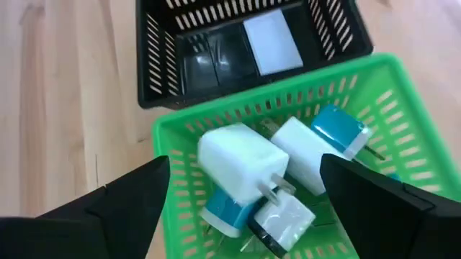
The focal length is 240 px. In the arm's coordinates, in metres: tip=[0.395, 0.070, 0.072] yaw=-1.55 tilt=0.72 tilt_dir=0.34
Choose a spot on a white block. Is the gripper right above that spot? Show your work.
White block: pixel (241, 165)
Spot straight below the gripper: (263, 176)
Offset right in the image ≈ -0.014 m
Offset up in the image ≈ 0.007 m
Image right, in the arm's axes = (cos(yaw), sin(yaw)) = (cos(-1.55), sin(-1.55)) = (0.021, -1.000)
Image up, in the arm's axes = (-sin(yaw), cos(yaw)) = (1.000, 0.021)
Move = offset right · image right + offset up · image up = -0.014 · (0.021, -1.000) + 0.007 · (1.000, 0.021) = (0.007, 0.014) m
Goal = tip + move = (0.395, 0.070) + (0.007, 0.014) = (0.402, 0.084) m
Length of the move = √(0.007² + 0.014²) = 0.016 m
Lined up (within 0.02 m)? 0.016 < 0.02, so yes
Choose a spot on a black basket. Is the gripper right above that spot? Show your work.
Black basket: pixel (180, 65)
Spot straight below the gripper: (263, 176)
Offset right in the image ≈ -0.079 m
Offset up in the image ≈ 0.110 m
Image right, in the arm's axes = (cos(yaw), sin(yaw)) = (cos(-1.55), sin(-1.55)) = (0.021, -1.000)
Image up, in the arm's axes = (-sin(yaw), cos(yaw)) = (1.000, 0.021)
Move = offset right · image right + offset up · image up = -0.079 · (0.021, -1.000) + 0.110 · (1.000, 0.021) = (0.108, 0.081) m
Goal = tip + move = (0.395, 0.070) + (0.108, 0.081) = (0.503, 0.151) m
Length of the move = √(0.108² + 0.081²) = 0.135 m
Lined up (within 0.02 m)? 0.135 ≥ 0.02, so no
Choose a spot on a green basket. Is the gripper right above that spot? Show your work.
Green basket: pixel (374, 85)
Spot straight below the gripper: (263, 176)
Offset right in the image ≈ 0.071 m
Offset up in the image ≈ 0.054 m
Image right, in the arm's axes = (cos(yaw), sin(yaw)) = (cos(-1.55), sin(-1.55)) = (0.021, -1.000)
Image up, in the arm's axes = (-sin(yaw), cos(yaw)) = (1.000, 0.021)
Move = offset right · image right + offset up · image up = 0.071 · (0.021, -1.000) + 0.054 · (1.000, 0.021) = (0.055, -0.070) m
Goal = tip + move = (0.395, 0.070) + (0.055, -0.070) = (0.450, 0.000) m
Length of the move = √(0.055² + (-0.070)²) = 0.089 m
Lined up (within 0.02 m)? 0.089 ≥ 0.02, so no
